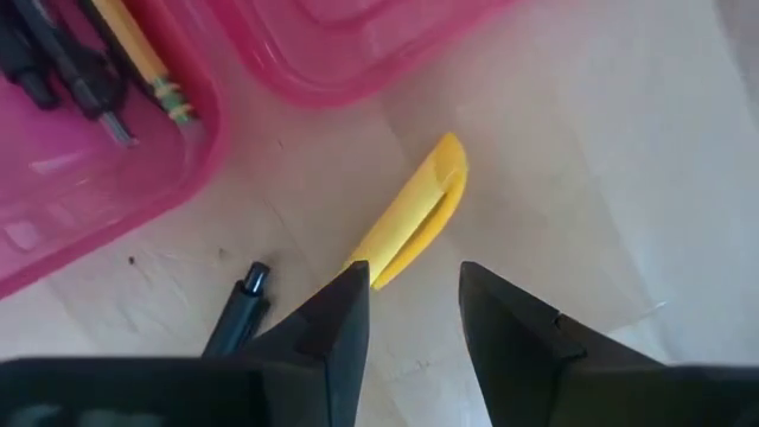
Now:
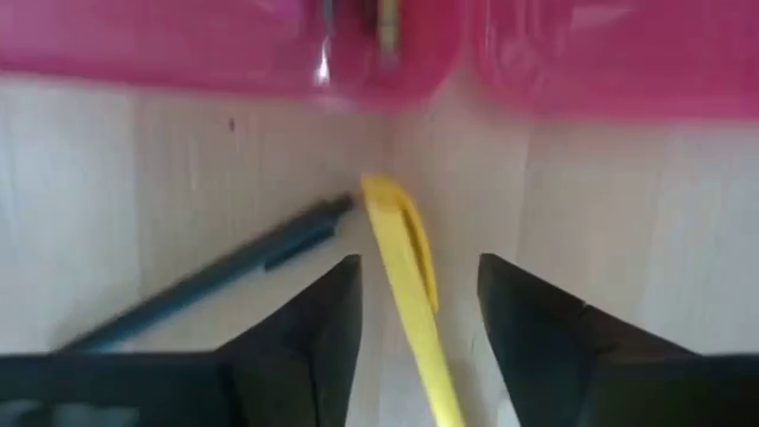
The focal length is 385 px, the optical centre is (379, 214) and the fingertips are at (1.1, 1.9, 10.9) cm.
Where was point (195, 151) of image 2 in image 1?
[122, 298]
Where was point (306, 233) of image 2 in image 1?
[242, 318]
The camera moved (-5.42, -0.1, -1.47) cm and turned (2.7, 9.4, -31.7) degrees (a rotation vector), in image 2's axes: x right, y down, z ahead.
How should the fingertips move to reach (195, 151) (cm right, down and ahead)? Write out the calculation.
In image 1: (122, 298)
Lens distortion: small
Without the rotation = (122, 298) rotated by (-2.7, -9.4, 31.7) degrees = (8, 141)
Shift in x = 8 - 195 = -187 px
Pixels from centre = 8 - 379 = -371 px
Depth = (focal length * move right - pixels from centre * move ahead) / shift = (385 * (-5.42) - (-371) * (-1.47)) / (-187) = (-2086.7 - 545.37) / (-187) = -2632.07 / (-187) = 14.1 cm
Right of the camera = (x - centre x) * depth / focal length = (195 - 379) * 14.1 / 385 = -6.7 cm
Down from the camera = (y - centre y) * depth / focal length = (151 - 214) * 14.1 / 385 = -2.3 cm
From the fingertips = (right, down, depth) - fingertips = (-6.7, -2.3, 14.1) - (1.1, 1.9, 10.9) = (-7.8, -4.2, 3.2) cm
Between the fingers? no
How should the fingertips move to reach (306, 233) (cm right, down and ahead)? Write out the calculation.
In image 1: (242, 318)
Lens distortion: small
Without the rotation = (242, 318) rotated by (-2.7, -9.4, 31.7) degrees = (123, 232)
Shift in x = 123 - 306 = -183 px
Pixels from centre = 123 - 379 = -256 px
Depth = (focal length * move right - pixels from centre * move ahead) / shift = (385 * (-5.42) - (-256) * (-1.47)) / (-183) = (-2086.7 - 376.32) / (-183) = -2463.02 / (-183) = 13.5 cm
Right of the camera = (x - centre x) * depth / focal length = (306 - 379) * 13.5 / 385 = -2.6 cm
Down from the camera = (y - centre y) * depth / focal length = (233 - 214) * 13.5 / 385 = 0.7 cm
From the fingertips = (right, down, depth) - fingertips = (-2.6, 0.7, 13.5) - (1.1, 1.9, 10.9) = (-3.7, -1.2, 2.6) cm
Between the fingers? no
